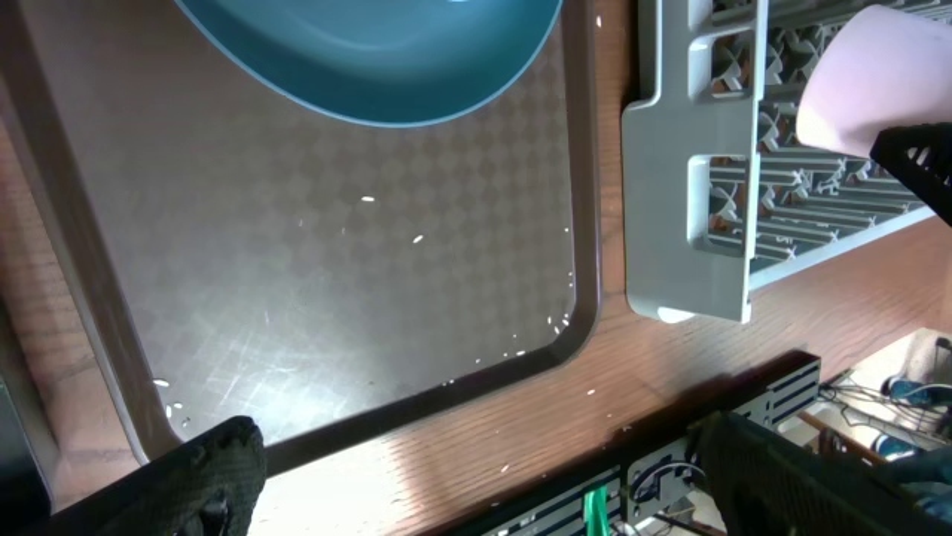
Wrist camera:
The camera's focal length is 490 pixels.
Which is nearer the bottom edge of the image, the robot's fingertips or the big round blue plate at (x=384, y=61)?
The robot's fingertips are closer to the bottom edge than the big round blue plate at (x=384, y=61).

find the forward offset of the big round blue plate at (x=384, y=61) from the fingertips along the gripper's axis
About 21.4 centimeters.

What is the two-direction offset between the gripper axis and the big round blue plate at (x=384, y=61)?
You'd move 5.2 centimeters left and 5.8 centimeters up.

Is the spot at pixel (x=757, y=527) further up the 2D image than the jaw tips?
No.

